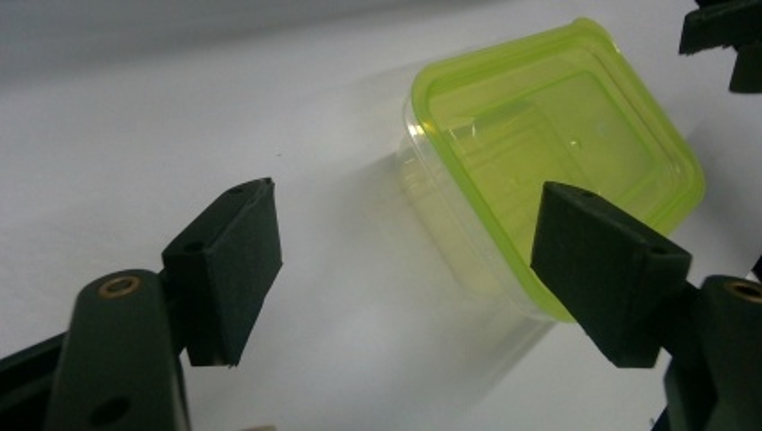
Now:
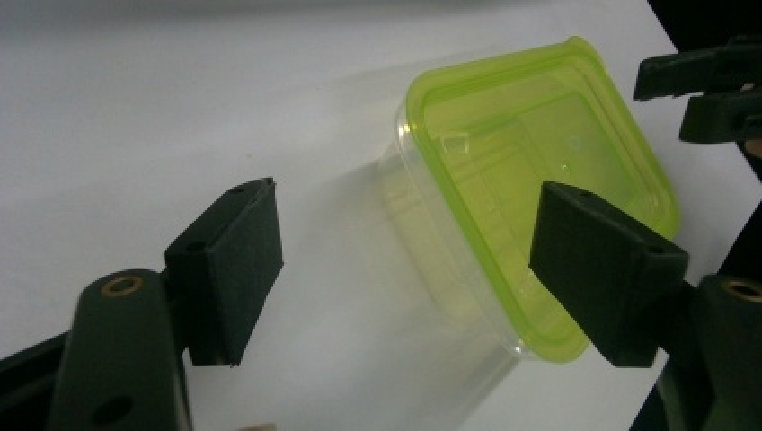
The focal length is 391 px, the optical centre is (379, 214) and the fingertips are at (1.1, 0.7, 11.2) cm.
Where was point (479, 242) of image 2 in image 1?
[494, 225]
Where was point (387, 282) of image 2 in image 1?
[409, 262]
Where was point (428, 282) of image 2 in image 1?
[449, 261]
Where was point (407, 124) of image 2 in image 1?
[414, 116]
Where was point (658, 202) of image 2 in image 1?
[680, 170]
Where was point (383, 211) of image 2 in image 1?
[404, 197]
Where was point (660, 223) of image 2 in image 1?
[682, 190]
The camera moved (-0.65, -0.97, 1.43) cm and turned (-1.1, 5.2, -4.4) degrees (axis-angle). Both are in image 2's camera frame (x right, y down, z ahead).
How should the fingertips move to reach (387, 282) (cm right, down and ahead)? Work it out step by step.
In image 1: (409, 262)
Lens distortion: small
With the camera's turn undone = (409, 262) rotated by (1.1, -5.2, 4.4) degrees = (370, 255)
Disparity in y = 255 − 282 = -27 px
Pixels from centre = 255 − 214 = 41 px
Depth = (focal length × move down − pixels from centre × move ahead) ÷ disparity = (391 × (-0.97) − 41 × 1.43) ÷ (-27) = (-379.27 − 58.63) ÷ (-27) = -437.9 ÷ (-27) = 16.2 cm
Right of the camera = (x − centre x) × depth ÷ focal length = (387 − 379) × 16.2 ÷ 391 = 0.3 cm
Down from the camera = (y − centre y) × depth ÷ focal length = (282 − 214) × 16.2 ÷ 391 = 2.8 cm
From the fingertips = (right, down, depth) − fingertips = (0.3, 2.8, 16.2) − (1.1, 0.7, 11.2) = (-0.8, 2.1, 5.0) cm
Between the fingers? no
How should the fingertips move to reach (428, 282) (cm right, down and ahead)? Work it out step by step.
In image 1: (449, 261)
Lens distortion: small
With the camera's turn undone = (449, 261) rotated by (1.1, -5.2, 4.4) degrees = (409, 257)
Disparity in y = 257 − 282 = -25 px
Pixels from centre = 257 − 214 = 43 px
Depth = (focal length × move down − pixels from centre × move ahead) ÷ disparity = (391 × (-0.97) − 43 × 1.43) ÷ (-25) = (-379.27 − 61.49) ÷ (-25) = -440.76 ÷ (-25) = 17.6 cm
Right of the camera = (x − centre x) × depth ÷ focal length = (428 − 379) × 17.6 ÷ 391 = 2.2 cm
Down from the camera = (y − centre y) × depth ÷ focal length = (282 − 214) × 17.6 ÷ 391 = 3.1 cm
From the fingertips = (right, down, depth) − fingertips = (2.2, 3.1, 17.6) − (1.1, 0.7, 11.2) = (1.1, 2.4, 6.4) cm
Between the fingers? no
